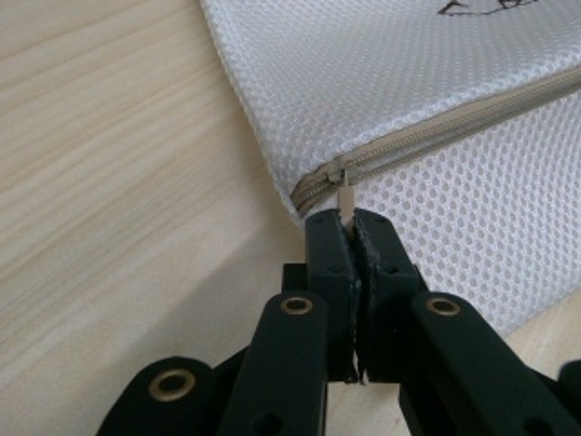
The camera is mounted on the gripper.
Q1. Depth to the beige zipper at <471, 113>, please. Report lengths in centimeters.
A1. 13.2 centimeters.

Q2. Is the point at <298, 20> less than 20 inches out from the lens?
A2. Yep.

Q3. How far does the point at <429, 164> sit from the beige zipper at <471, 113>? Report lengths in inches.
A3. 1.0 inches.

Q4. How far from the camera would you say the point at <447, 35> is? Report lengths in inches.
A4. 7.2 inches.

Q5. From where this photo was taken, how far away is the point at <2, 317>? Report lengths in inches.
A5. 4.7 inches.

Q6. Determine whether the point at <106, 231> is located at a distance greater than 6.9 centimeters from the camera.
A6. Yep.

